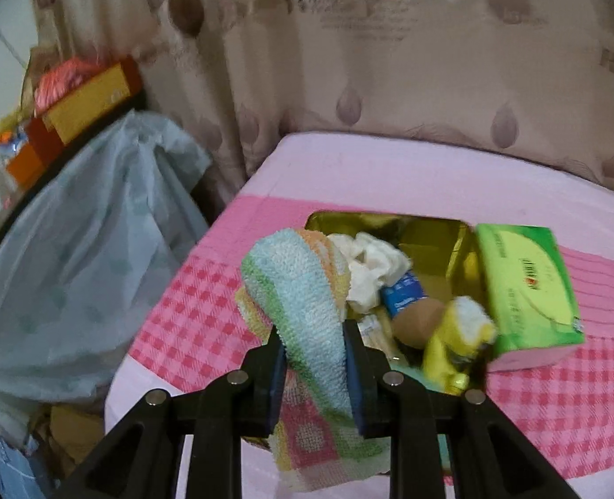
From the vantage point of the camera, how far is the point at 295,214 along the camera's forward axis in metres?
0.380

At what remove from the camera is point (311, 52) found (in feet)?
1.328

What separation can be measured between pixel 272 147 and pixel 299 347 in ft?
1.719

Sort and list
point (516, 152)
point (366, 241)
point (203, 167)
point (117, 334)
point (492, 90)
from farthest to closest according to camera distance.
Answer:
point (203, 167)
point (117, 334)
point (516, 152)
point (492, 90)
point (366, 241)

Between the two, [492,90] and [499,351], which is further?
[492,90]

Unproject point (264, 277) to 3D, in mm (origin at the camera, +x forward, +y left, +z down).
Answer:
(116, 18, 12)

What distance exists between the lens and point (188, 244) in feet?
2.628

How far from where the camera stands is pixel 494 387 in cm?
17.6

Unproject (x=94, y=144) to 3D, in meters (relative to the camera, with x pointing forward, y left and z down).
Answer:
(0.482, 0.532, -0.261)

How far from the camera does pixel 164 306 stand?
1.010 feet

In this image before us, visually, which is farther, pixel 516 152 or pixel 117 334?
pixel 117 334

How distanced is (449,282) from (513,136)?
34.4 cm

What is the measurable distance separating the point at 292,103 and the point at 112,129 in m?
0.477

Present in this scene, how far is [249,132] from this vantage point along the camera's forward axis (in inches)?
19.45

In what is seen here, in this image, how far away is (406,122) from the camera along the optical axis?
1.474 feet

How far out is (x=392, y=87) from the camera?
408 millimetres

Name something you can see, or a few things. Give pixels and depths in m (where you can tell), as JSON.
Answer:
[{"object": "blue-labelled bottle", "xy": [411, 301]}, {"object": "pink bedspread", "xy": [362, 176], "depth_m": 0.412}, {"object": "gold tin", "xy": [447, 247], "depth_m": 0.283}, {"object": "cream cloth", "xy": [374, 266], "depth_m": 0.231}, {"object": "striped pastel towel", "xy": [305, 296], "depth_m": 0.108}, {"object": "yellow-and-white rag", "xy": [464, 324], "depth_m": 0.150}]

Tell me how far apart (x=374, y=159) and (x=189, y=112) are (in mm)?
510
